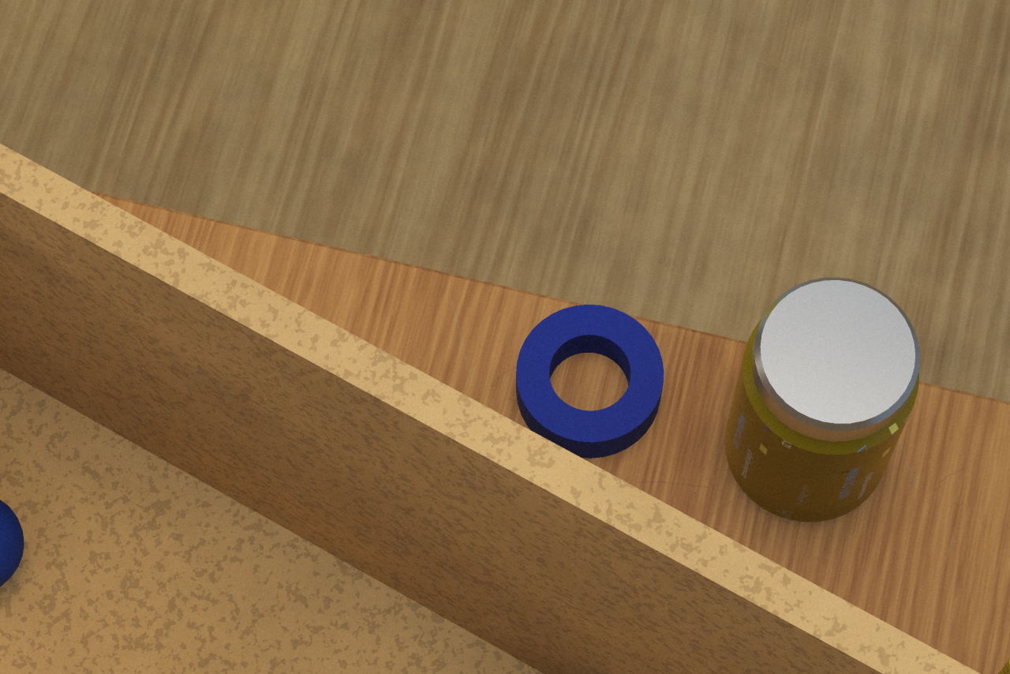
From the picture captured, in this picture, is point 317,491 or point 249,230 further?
point 249,230

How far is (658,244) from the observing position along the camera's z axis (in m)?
1.76

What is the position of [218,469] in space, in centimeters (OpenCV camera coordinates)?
(-10.8, 5.0, 90.4)

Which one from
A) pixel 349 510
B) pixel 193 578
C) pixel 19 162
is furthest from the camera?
pixel 193 578

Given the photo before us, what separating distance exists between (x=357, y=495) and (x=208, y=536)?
122 mm

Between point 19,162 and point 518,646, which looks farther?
point 518,646

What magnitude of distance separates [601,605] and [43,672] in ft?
0.81

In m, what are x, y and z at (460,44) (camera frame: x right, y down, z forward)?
(-0.034, -0.223, 1.821)

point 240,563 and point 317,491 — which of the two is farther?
point 240,563

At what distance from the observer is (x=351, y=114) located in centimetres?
179.9

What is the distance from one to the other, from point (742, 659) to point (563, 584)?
0.07 metres

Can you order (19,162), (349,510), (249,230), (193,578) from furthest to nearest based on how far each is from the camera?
(249,230) > (193,578) > (349,510) > (19,162)

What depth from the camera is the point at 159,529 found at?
0.93 meters

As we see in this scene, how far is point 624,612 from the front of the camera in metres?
0.77

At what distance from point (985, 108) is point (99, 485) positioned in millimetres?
1035

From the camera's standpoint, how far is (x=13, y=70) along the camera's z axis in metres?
1.81

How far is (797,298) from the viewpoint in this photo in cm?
85.3

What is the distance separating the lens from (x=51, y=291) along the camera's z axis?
2.663ft

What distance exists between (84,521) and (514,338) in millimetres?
185

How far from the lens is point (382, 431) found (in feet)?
2.44

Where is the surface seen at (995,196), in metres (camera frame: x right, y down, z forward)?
(0.364, -0.104, 1.771)

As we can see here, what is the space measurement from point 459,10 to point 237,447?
1017 millimetres

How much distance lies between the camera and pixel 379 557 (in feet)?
2.91
